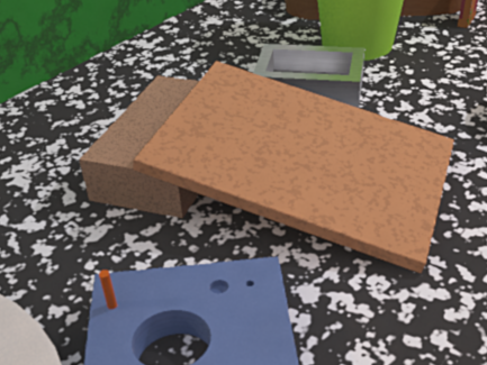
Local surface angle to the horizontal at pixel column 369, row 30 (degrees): 83
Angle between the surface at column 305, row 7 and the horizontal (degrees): 90
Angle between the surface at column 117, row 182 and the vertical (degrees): 0
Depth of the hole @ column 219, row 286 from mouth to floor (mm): 4
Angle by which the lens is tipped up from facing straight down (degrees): 54
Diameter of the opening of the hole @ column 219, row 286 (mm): 10
